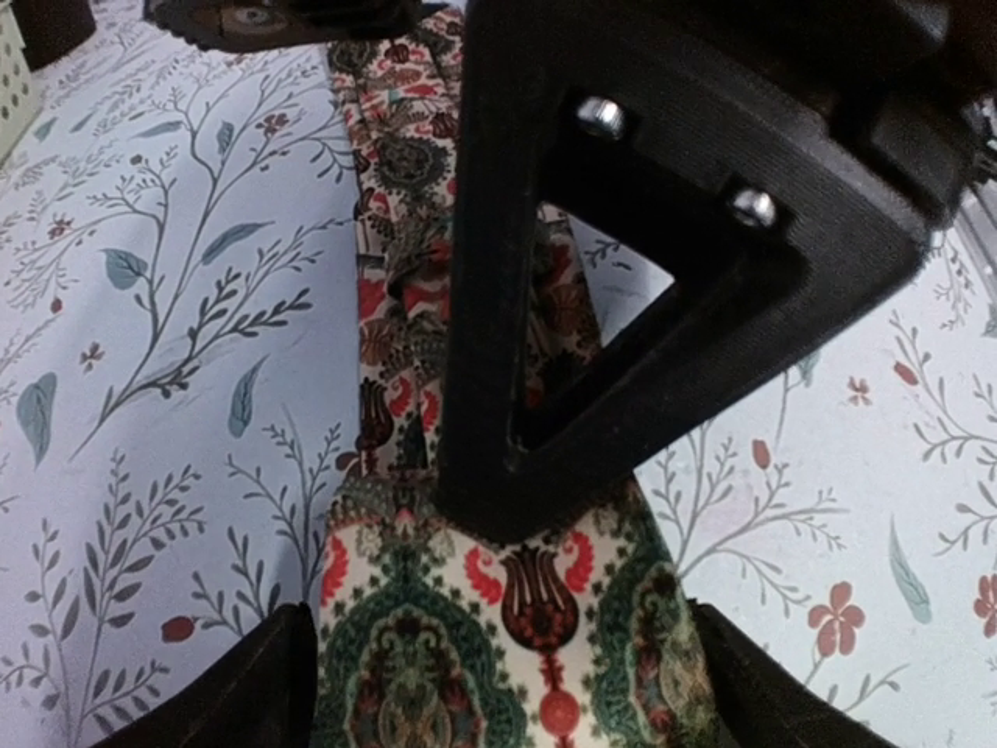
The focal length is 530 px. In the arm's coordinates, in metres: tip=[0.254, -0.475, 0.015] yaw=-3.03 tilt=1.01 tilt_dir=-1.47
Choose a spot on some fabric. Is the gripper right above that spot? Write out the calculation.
Fabric: at (555, 639)
Where the gripper would land: (495, 635)
Offset right in the image ≈ 0.008 m
Offset up in the image ≈ -0.003 m
Image right, in the arm's axes = (cos(yaw), sin(yaw)) = (cos(-3.03), sin(-3.03)) = (-0.994, -0.111)
Image up, in the arm's axes = (-sin(yaw), cos(yaw)) = (0.111, -0.994)
Move = offset right × image right + offset up × image up = 0.008 × (-0.994, -0.111) + (-0.003) × (0.111, -0.994) = (-0.008, 0.002) m
Target = tip + move = (0.254, -0.475) + (-0.008, 0.002) = (0.246, -0.473) m
Distance to move = √((-0.008)² + 0.002²) = 0.008 m
Lined up (within 0.02 m)? 0.008 < 0.02, so yes
